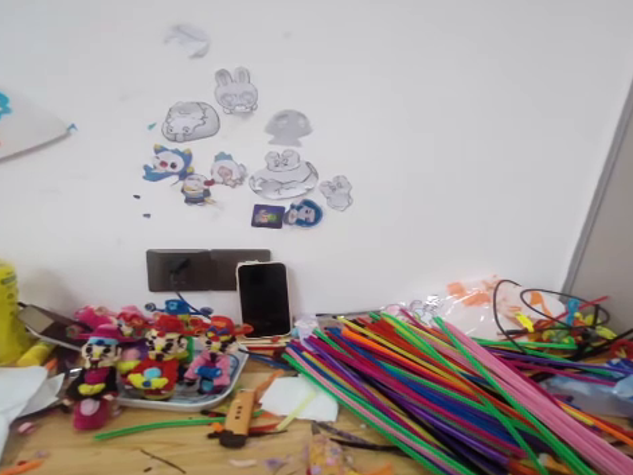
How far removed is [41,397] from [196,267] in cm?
25.8

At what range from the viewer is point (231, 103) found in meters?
0.542

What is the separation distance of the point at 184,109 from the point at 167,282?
0.316 metres

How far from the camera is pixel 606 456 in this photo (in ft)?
1.188

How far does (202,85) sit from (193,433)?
1.697 ft

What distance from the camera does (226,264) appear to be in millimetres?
626

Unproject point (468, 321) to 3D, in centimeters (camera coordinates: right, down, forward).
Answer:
(22.9, 16.9, 64.2)

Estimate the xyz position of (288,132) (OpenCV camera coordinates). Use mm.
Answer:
(-38, -185, 566)

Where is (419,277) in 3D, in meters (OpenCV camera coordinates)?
(0.362, 0.186, 1.493)

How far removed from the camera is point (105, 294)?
62.4cm

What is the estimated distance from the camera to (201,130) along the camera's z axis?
0.548 m

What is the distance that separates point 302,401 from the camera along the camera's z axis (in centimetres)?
47.6

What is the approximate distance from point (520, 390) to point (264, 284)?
1.228ft

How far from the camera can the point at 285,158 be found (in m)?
0.581

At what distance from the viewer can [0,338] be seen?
1.764ft

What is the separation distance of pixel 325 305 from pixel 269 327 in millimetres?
665

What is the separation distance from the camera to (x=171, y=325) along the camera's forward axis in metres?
0.456
